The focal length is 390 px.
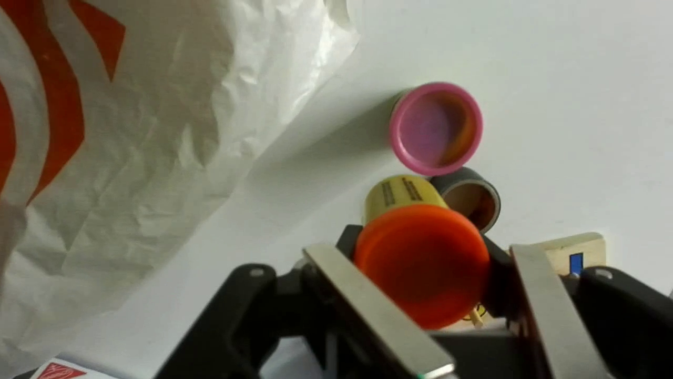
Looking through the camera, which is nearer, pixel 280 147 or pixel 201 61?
pixel 201 61

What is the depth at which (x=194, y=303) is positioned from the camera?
0.31 m

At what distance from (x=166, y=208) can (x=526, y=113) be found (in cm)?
22.9

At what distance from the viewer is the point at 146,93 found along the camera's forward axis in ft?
0.61

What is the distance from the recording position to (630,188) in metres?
0.28

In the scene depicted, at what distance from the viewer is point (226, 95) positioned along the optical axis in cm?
17.6

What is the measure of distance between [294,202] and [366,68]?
10.5cm

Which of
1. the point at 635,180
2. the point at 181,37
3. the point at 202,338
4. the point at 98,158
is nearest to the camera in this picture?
the point at 202,338

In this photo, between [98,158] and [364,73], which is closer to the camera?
[98,158]

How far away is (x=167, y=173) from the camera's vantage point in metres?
0.19

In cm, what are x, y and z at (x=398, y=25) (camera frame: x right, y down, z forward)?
(3.7, -10.2, 23.6)

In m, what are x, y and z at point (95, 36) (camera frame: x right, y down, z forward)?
(-0.120, -0.077, 0.191)

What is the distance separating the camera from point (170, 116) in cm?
18.6

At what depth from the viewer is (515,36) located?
23.9cm

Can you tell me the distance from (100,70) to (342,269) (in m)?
0.17

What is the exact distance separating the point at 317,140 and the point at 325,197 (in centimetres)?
4.2

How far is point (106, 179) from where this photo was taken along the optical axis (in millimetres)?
196

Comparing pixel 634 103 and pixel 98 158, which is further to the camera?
pixel 634 103

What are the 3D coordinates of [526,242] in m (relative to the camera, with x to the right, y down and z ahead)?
(0.142, 0.038, 0.292)

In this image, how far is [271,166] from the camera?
269 mm

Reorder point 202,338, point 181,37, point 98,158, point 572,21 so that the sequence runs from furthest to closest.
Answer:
point 572,21 → point 98,158 → point 181,37 → point 202,338

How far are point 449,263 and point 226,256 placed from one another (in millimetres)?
208
